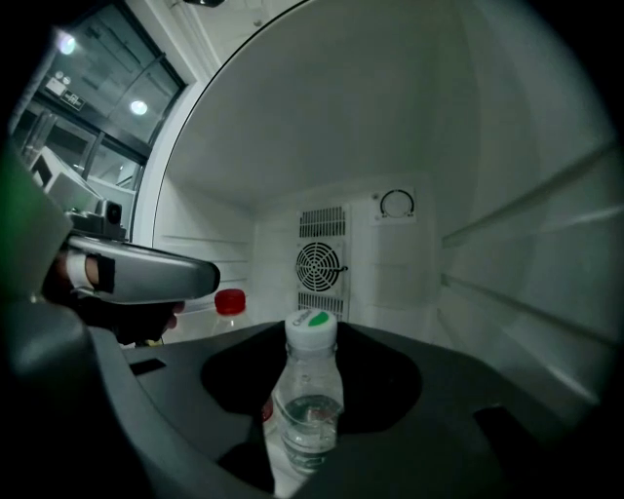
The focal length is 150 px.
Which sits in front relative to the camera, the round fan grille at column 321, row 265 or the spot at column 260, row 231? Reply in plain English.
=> Of the round fan grille at column 321, row 265 and the spot at column 260, row 231, the lower depth value goes to the round fan grille at column 321, row 265.
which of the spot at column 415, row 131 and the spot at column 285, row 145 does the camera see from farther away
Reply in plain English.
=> Of the spot at column 415, row 131 and the spot at column 285, row 145, the more distant from the viewpoint is the spot at column 285, row 145.
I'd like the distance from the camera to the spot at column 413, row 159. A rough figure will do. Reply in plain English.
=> Looking through the camera, the spot at column 413, row 159 is about 13 centimetres away.
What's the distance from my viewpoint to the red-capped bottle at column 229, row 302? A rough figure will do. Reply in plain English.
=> The z-distance from the camera to the red-capped bottle at column 229, row 302 is 13 centimetres.
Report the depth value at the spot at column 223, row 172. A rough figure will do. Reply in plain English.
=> The camera sees the spot at column 223, row 172 at a depth of 18 centimetres.
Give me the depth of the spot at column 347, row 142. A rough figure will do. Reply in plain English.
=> The distance between the lens and the spot at column 347, row 142 is 13 centimetres.
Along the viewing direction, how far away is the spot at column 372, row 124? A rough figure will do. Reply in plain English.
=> Looking through the camera, the spot at column 372, row 124 is about 10 centimetres away.
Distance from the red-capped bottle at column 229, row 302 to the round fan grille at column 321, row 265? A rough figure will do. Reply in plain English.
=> The real-world distance between the round fan grille at column 321, row 265 and the red-capped bottle at column 229, row 302 is approximately 14 centimetres.
